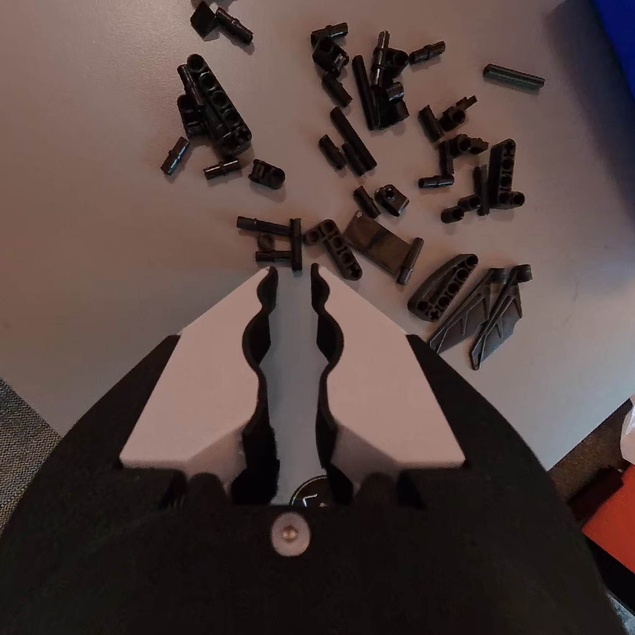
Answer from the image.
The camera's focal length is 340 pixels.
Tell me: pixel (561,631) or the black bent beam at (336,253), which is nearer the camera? Pixel (561,631), it seems.
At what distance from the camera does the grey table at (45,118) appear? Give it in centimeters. 12 centimeters or so.
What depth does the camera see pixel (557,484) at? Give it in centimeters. Pixel (557,484) sits about 122 centimeters away.
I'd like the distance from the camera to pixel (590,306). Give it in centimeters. I'd say 20 centimeters.
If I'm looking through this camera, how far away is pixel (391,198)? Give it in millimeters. About 154 millimeters from the camera.
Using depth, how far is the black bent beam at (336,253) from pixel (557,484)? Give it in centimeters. Looks like 145 centimeters.
